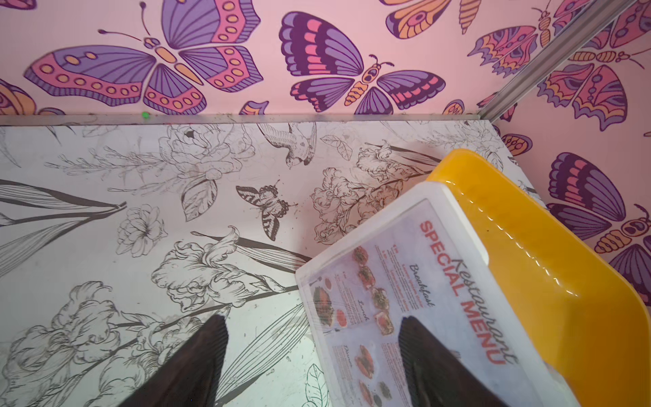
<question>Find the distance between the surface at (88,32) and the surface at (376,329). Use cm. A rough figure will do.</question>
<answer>roughly 45 centimeters</answer>
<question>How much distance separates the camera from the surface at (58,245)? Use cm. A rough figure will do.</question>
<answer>Somewhere near 27 centimeters.</answer>
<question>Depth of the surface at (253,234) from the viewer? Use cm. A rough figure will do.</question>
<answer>Maybe 32 centimeters.</answer>
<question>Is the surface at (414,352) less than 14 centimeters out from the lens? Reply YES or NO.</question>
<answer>YES</answer>
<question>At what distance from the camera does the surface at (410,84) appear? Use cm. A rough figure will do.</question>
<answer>About 47 centimeters.</answer>
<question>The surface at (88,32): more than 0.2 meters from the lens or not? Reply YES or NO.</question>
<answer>YES</answer>
